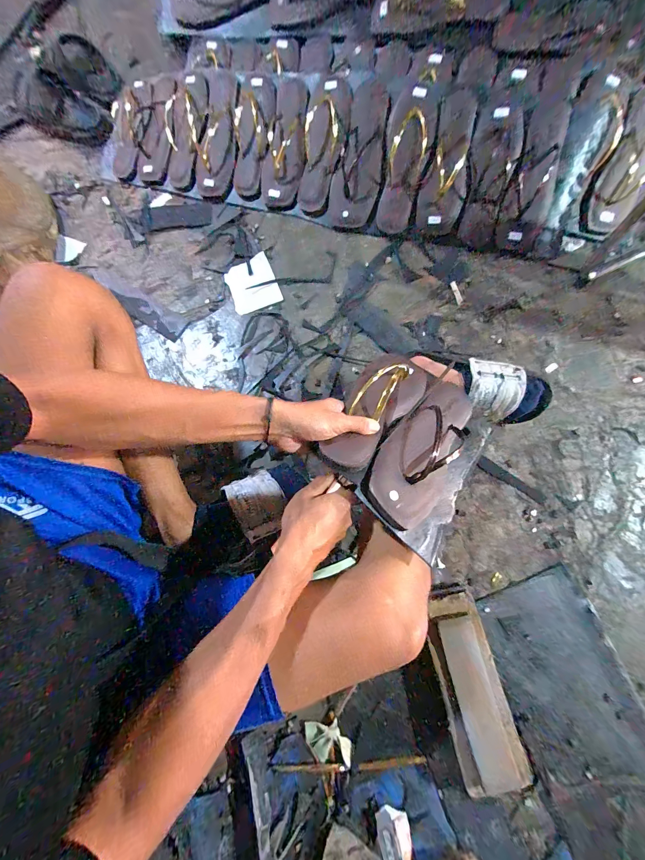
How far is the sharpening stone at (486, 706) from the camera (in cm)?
46.4
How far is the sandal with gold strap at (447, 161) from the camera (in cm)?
61.4
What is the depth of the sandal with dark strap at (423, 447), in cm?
42.3
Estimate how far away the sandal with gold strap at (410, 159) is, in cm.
64.0
